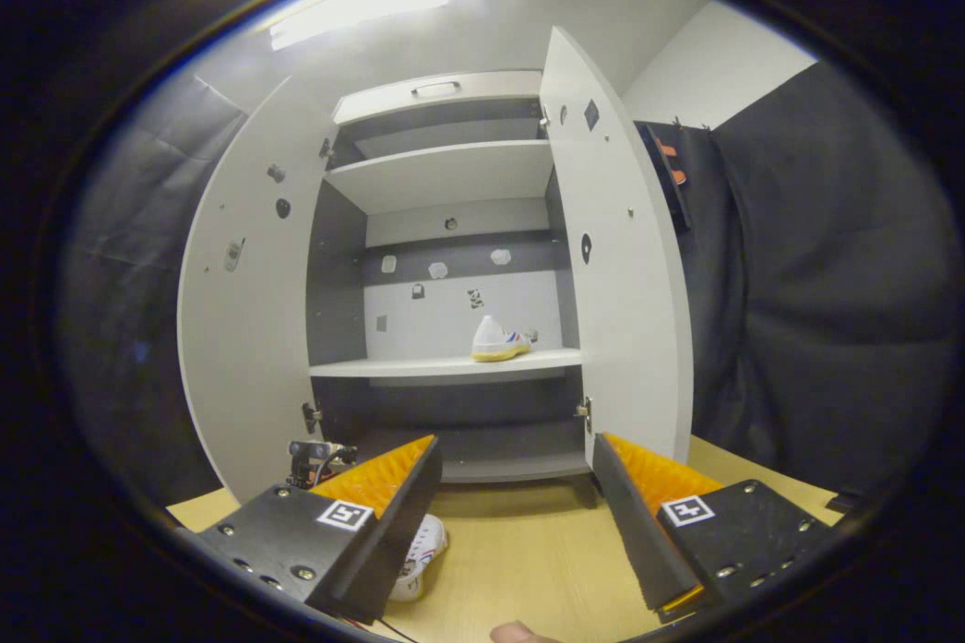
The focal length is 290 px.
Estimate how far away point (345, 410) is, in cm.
52.1
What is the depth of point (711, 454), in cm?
52.5
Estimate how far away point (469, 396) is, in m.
0.67
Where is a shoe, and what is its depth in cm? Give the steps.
Position in the image: (499, 346)
Edge pixels: (475, 334), (516, 354)
Size in the image = √((516 − 475)² + (354 − 334)²) = 46 px
True size ≈ 7.3 cm
Depth = focal length × true size ÷ size in the image = 290 × 7.3 ÷ 46 = 46.0 cm
